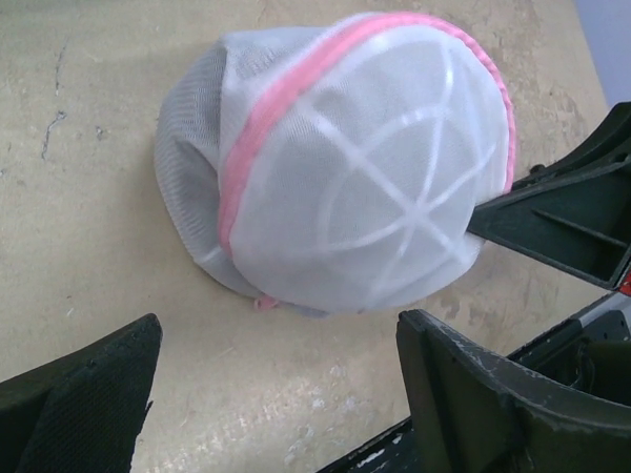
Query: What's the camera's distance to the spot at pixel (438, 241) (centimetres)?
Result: 21.6 centimetres
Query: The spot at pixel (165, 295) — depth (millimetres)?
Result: 252 millimetres
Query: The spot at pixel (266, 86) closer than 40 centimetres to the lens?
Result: yes
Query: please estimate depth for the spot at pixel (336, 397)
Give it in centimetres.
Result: 29.8 centimetres
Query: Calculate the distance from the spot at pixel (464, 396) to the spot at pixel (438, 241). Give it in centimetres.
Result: 13.1 centimetres
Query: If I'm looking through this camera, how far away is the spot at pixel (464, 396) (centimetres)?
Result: 9.2 centimetres
